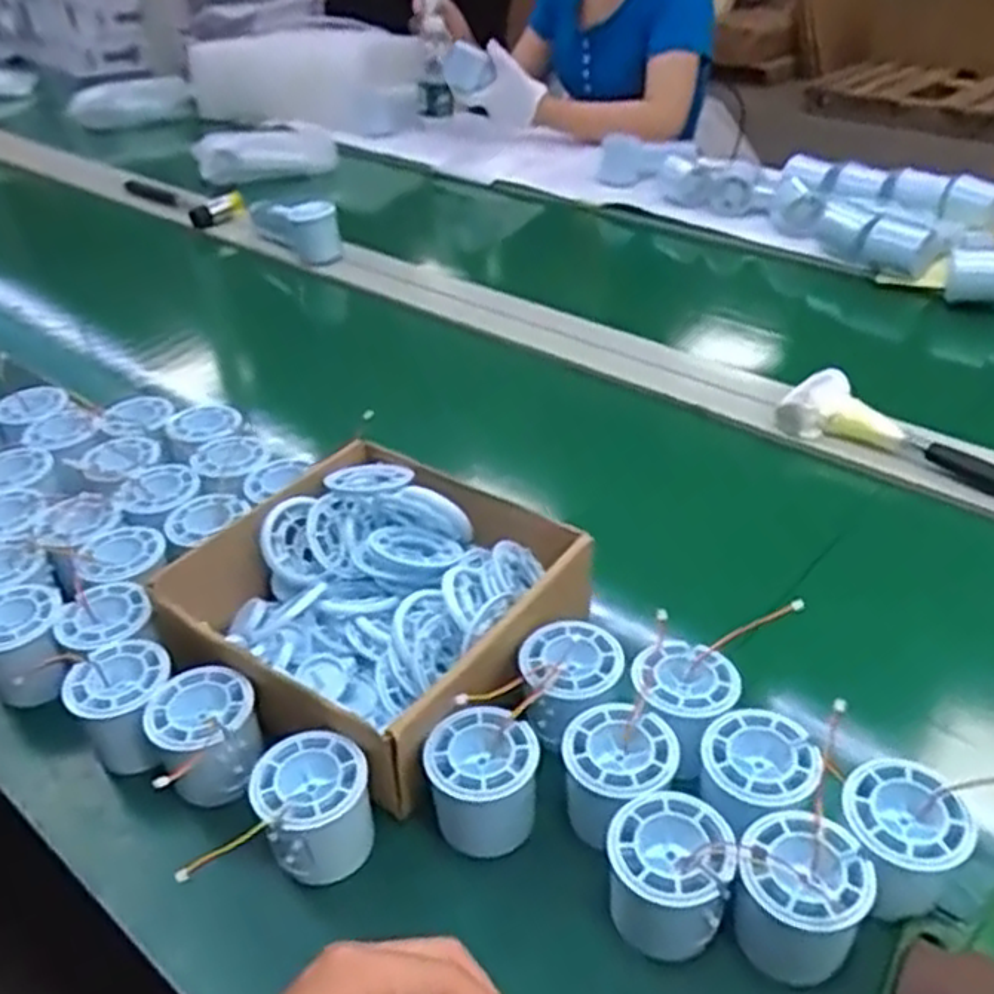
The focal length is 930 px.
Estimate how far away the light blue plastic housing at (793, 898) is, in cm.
41.6
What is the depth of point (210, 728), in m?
0.48
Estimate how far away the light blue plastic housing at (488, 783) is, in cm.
46.9
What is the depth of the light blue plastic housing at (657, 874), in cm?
42.9
